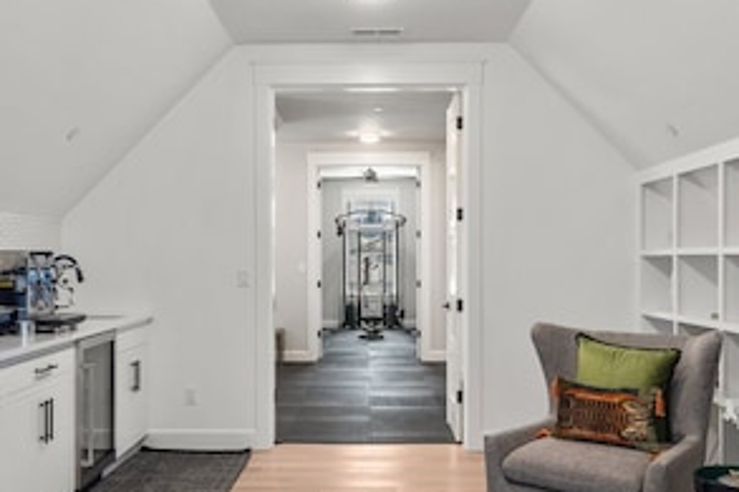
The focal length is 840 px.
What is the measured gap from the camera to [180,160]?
17.7ft

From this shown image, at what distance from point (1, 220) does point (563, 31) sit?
3249mm

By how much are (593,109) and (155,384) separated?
323cm

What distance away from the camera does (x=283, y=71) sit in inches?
211

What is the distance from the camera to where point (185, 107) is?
5412mm

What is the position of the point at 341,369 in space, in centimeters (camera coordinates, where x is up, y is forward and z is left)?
(-137, 912, 31)

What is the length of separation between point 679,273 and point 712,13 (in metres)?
1.76

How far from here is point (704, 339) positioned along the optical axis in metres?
3.48

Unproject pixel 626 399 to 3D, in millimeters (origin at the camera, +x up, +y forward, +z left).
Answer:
(-641, 3445, -1065)

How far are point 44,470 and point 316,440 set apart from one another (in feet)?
7.22

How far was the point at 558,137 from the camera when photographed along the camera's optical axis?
531cm

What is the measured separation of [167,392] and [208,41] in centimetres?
221

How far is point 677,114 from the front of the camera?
4.16m

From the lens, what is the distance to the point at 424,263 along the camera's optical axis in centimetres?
1015

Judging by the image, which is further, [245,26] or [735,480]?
[245,26]

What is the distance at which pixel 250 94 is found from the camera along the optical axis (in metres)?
5.38

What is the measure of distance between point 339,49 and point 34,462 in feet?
10.1

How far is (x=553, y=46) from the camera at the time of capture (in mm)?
4770

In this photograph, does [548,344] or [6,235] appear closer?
[548,344]

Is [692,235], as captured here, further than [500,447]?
Yes

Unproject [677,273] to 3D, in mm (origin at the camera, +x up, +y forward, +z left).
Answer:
(-156, 4550, -1671)

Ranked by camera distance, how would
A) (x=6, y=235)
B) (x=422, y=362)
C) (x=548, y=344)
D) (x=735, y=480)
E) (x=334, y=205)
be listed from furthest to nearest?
(x=334, y=205) → (x=422, y=362) → (x=6, y=235) → (x=548, y=344) → (x=735, y=480)

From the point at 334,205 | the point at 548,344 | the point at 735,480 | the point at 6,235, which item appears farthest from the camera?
the point at 334,205
